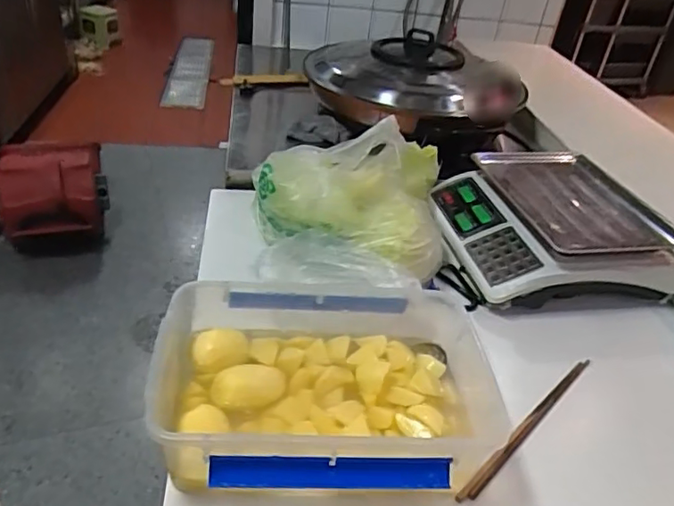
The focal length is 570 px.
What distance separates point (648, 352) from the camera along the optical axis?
2.758 ft

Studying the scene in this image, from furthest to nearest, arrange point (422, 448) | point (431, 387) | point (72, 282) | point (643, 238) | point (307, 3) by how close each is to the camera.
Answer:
point (72, 282), point (307, 3), point (643, 238), point (431, 387), point (422, 448)

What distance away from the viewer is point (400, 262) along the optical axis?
0.816 metres

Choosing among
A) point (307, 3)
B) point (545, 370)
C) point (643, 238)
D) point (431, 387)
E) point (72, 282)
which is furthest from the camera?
point (72, 282)

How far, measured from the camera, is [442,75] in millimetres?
1269

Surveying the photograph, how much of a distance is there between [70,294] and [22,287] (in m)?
0.195

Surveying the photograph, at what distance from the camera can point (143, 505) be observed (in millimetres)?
1418

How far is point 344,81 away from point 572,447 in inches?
35.37

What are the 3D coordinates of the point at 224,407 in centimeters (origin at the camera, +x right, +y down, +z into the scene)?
(-12.7, 17.3, 63.5)

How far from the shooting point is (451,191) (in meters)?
1.088

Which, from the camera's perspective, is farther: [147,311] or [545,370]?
[147,311]

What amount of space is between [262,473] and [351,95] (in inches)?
34.91

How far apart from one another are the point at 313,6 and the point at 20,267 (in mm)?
1404

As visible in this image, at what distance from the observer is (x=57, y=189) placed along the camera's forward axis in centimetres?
192.0

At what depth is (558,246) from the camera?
34.95 inches

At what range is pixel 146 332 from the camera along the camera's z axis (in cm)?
183.5

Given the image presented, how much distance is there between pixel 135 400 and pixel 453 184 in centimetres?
116.1

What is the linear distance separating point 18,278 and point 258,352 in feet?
5.555

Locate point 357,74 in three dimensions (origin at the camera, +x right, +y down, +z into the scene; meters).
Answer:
(0.045, -0.404, 1.299)

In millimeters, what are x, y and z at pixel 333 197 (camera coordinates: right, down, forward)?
(-5, -82, 843)

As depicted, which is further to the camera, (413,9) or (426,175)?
(413,9)

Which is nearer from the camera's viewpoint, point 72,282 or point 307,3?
point 307,3

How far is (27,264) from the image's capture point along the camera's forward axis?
208.2 centimetres
